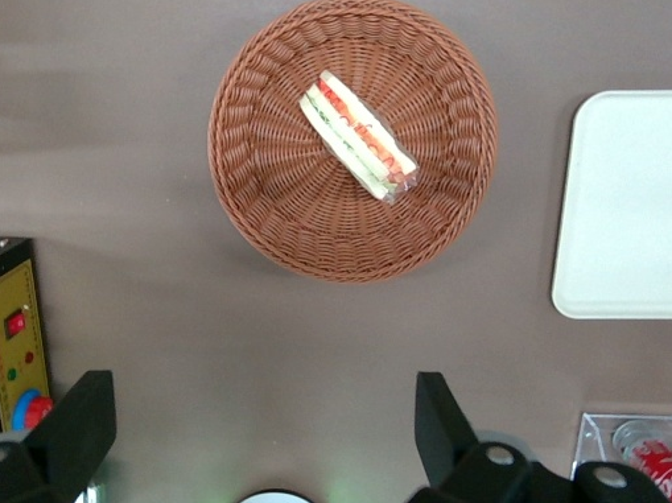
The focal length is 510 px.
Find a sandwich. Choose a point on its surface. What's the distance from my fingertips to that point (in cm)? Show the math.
Where the fingertips would meet: pixel (269, 379), depth ≈ 16.3 cm
Sandwich: pixel (358, 137), depth ≈ 47.6 cm
Ahead = object depth - fingertip depth = 47.6 - 16.3 = 31.3 cm
Right of the fingertips ≈ 6.0 cm
Down from the fingertips ≈ -12.4 cm
Straight-line distance = √(ahead² + right² + down²) = √(31.3² + 6.0² + (-12.4)²) = 34.2 cm
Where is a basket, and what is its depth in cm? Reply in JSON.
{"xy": [277, 196], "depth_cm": 58.2}
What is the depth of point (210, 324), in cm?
64.3
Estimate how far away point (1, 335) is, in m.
0.56
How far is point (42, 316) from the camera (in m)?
0.65
